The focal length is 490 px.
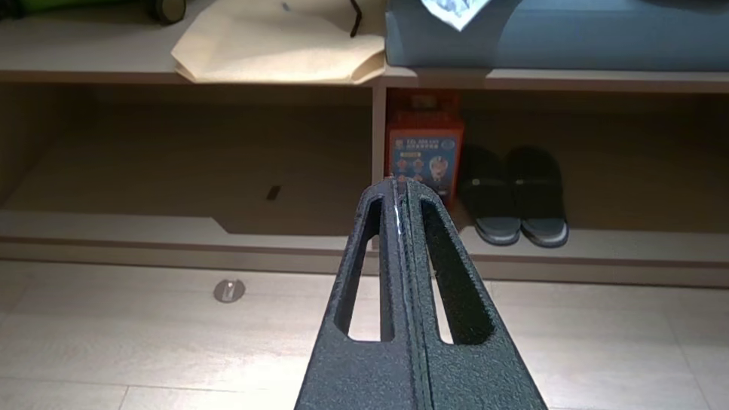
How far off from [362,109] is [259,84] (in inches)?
25.15

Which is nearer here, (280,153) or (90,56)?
(90,56)

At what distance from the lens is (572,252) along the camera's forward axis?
90.6cm

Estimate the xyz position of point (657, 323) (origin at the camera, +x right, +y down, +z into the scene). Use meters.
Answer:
(0.522, 0.212, 0.877)

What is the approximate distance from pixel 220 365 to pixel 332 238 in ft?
0.99

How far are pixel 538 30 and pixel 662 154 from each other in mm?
655

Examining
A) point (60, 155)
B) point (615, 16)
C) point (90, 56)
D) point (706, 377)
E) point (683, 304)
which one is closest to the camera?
point (615, 16)

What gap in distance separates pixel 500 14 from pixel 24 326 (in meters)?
0.95

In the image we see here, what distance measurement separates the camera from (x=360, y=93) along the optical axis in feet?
4.06

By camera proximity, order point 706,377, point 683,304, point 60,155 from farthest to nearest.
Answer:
point 60,155 > point 683,304 > point 706,377

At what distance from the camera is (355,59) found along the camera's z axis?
65.7 centimetres

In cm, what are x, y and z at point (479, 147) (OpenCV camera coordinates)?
(25.2, -12.6, 108.6)

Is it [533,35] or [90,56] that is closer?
[533,35]

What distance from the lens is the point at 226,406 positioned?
0.77 metres

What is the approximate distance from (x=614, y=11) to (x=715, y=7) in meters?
0.13

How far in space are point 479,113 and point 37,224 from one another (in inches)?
39.85

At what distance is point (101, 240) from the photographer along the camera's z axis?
93.7 centimetres

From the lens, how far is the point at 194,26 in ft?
2.44

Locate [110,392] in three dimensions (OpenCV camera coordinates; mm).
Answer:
(-418, 308, 788)

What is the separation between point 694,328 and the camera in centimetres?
87.0

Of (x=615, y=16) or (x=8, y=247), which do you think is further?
(x=8, y=247)

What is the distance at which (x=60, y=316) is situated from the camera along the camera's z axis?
0.89 m

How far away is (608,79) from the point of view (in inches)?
26.16
